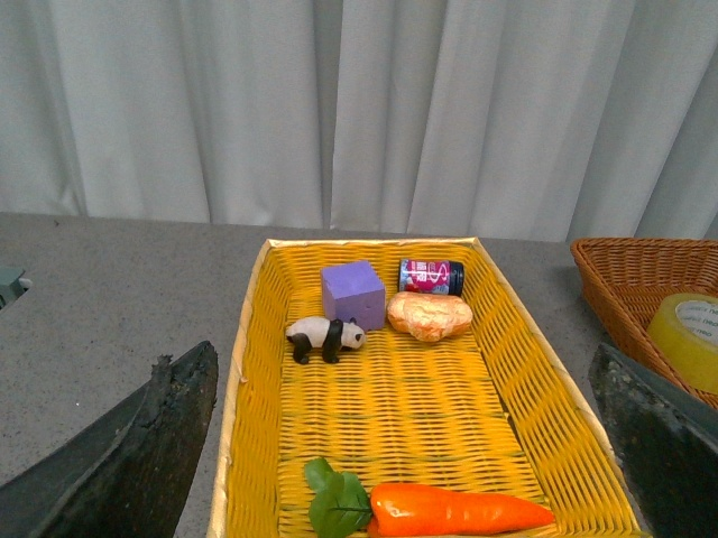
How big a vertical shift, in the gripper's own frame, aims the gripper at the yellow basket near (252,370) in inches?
7.9 inches down.
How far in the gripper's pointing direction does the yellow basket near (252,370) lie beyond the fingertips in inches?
8.6 inches.
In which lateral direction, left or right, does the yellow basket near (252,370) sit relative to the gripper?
Left.
